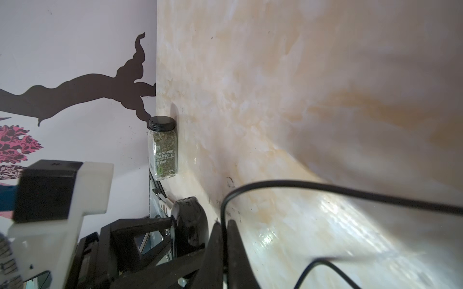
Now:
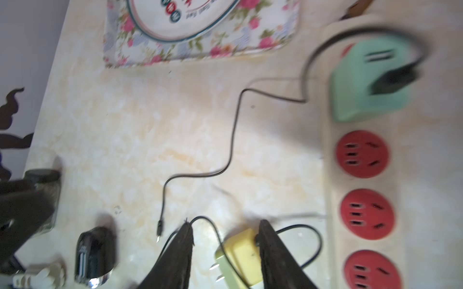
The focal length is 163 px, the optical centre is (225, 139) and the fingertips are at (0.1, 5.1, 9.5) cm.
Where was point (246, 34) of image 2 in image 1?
out of view
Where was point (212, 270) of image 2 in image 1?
out of view
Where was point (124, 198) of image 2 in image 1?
[239, 169]
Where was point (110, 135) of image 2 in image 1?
[217, 72]
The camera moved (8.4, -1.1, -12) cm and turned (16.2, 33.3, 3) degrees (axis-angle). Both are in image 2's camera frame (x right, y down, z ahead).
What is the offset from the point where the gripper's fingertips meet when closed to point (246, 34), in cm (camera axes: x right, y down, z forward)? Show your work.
Match in image 1: out of view, so can't triangulate
Depth by eye ≈ 20.2 cm
Right of the camera ≈ 2.6 cm
Down from the camera ≈ -12.2 cm
From the fingertips = (right, down, depth) - fingertips = (2.6, -12.2, 20.2) - (0.1, 5.1, 9.5) = (2.5, -17.3, 10.7) cm
Would the fingertips close on that exact spot? no
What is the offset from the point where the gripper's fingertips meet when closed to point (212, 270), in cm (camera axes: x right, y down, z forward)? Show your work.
Match in image 1: out of view, so can't triangulate
Depth by eye ≈ 20.2 cm
Right of the camera ≈ -1.6 cm
Down from the camera ≈ 15.2 cm
From the fingertips = (right, down, depth) - fingertips = (-1.6, 15.2, 20.2) - (0.1, 5.1, 9.5) = (-1.7, 10.1, 10.7) cm
Would the fingertips close on that exact spot? no
